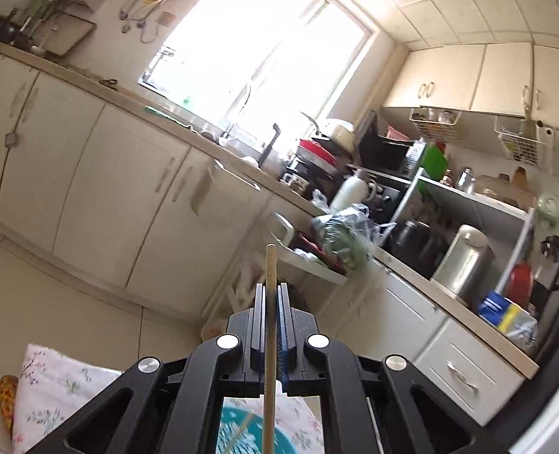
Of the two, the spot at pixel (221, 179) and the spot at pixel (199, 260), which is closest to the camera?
the spot at pixel (221, 179)
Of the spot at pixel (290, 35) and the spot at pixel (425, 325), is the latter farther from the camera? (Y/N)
N
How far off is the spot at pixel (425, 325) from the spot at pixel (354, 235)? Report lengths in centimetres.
about 40.8 cm
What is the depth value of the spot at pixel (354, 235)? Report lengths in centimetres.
about 89.2 cm
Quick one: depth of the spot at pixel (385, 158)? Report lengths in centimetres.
about 140.3 cm
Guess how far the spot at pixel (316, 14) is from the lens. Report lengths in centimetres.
about 131.3 cm
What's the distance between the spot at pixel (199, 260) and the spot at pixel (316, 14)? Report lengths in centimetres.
about 177.3 cm
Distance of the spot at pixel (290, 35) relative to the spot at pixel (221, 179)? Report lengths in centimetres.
about 127.3 cm
